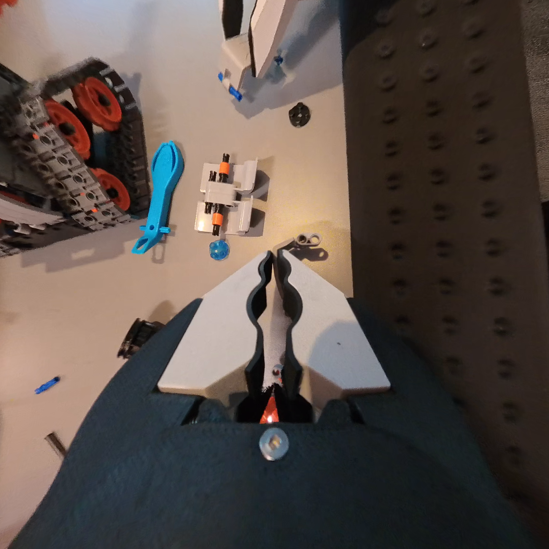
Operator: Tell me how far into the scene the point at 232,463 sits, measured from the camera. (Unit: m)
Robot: 0.046
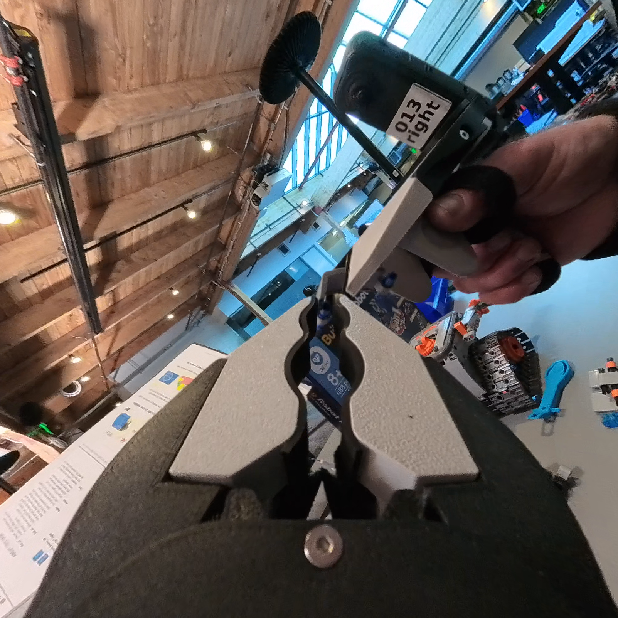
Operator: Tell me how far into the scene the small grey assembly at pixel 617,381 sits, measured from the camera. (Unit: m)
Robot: 0.263
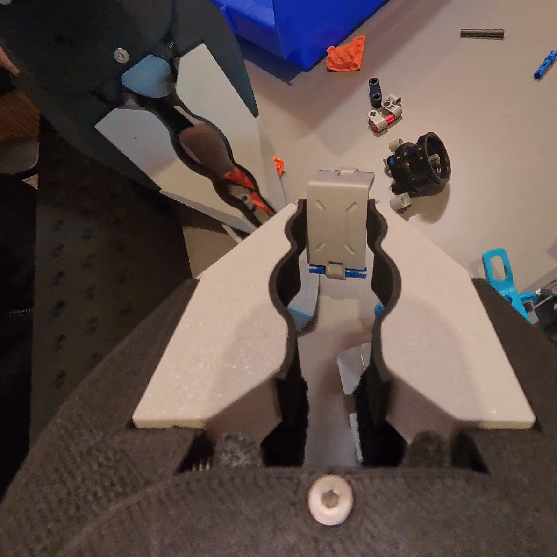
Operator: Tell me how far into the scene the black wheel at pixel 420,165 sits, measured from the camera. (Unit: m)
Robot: 0.194
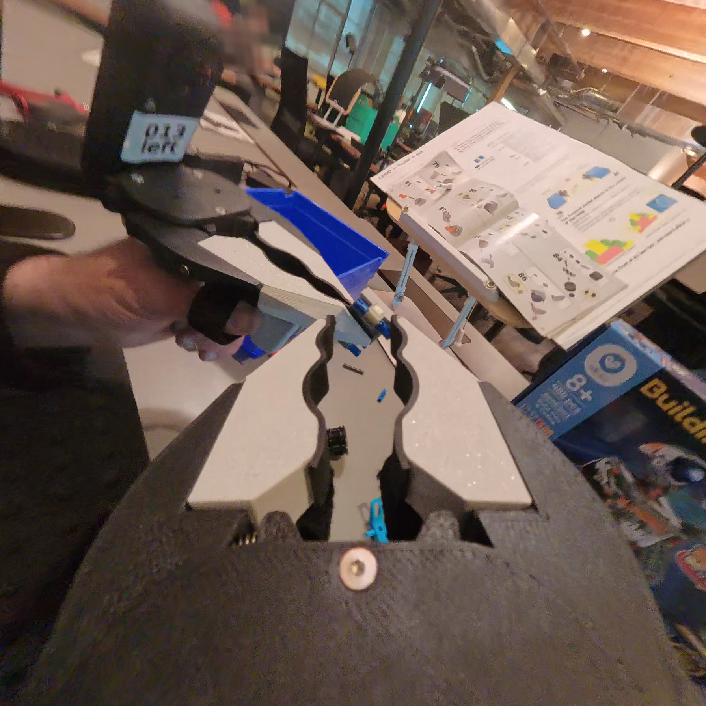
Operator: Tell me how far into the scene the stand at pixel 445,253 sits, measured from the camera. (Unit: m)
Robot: 0.454
